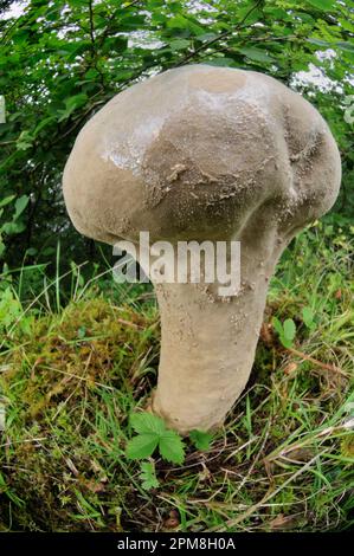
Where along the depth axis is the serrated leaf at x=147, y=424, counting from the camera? around 31.5 centimeters
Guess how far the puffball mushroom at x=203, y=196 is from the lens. around 25.3 centimeters
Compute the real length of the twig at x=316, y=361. around 2.9 centimeters
